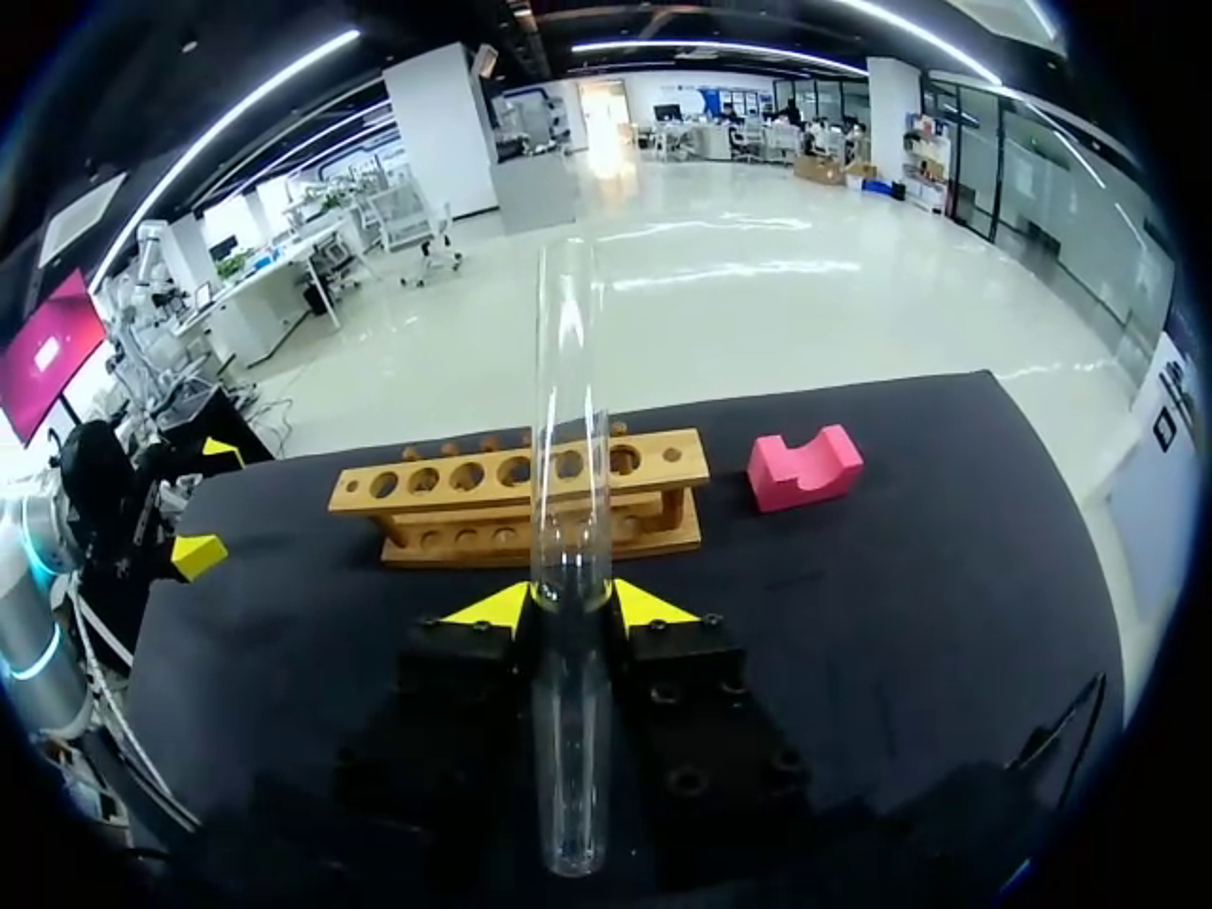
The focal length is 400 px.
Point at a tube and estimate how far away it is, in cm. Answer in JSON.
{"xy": [570, 459], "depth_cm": 9.9}
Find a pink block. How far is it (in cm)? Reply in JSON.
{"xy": [819, 472], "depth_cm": 25.9}
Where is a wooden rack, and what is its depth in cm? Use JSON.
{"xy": [451, 525], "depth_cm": 28.8}
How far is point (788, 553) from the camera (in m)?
0.244
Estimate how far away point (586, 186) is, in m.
4.235
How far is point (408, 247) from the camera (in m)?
2.731
